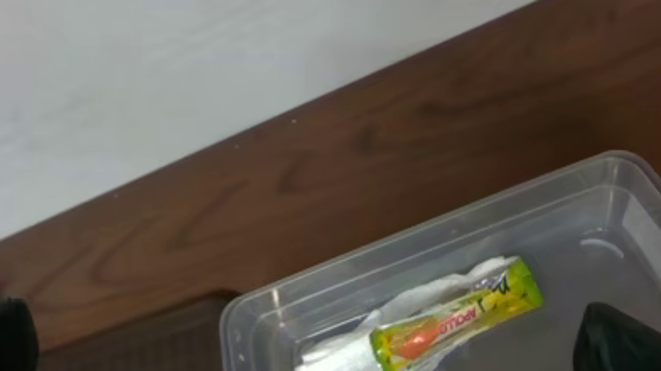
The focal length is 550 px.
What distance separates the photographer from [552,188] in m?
0.404

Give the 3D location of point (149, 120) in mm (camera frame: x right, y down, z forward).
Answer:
(-201, -72, 592)

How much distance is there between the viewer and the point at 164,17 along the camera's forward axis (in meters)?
0.491

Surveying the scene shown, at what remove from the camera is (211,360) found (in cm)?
51.9

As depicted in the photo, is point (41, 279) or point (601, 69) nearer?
point (601, 69)

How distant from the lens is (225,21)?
1.679 ft

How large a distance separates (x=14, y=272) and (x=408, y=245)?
50.6 cm

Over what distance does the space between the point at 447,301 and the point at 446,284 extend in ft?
0.044

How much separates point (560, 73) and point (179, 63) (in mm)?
378

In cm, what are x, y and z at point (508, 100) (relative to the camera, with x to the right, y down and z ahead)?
(17.6, -8.5, 54.9)

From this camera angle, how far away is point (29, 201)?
64.9 cm

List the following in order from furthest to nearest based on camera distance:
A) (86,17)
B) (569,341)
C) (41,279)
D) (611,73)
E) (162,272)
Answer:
(41,279) > (162,272) > (611,73) > (86,17) > (569,341)

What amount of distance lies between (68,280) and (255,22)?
14.52 inches

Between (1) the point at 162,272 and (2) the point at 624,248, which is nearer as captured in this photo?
(2) the point at 624,248

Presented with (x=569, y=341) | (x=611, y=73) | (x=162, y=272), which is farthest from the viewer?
(x=162, y=272)

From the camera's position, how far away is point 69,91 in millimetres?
532

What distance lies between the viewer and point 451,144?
1.792ft

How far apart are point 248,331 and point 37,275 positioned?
1.169 feet

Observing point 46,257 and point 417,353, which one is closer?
point 417,353

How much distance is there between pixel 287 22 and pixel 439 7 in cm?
16.1

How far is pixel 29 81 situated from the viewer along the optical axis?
0.511 metres

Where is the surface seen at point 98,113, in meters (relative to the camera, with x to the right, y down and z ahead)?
(-0.247, -0.076, 0.564)

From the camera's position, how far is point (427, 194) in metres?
0.529
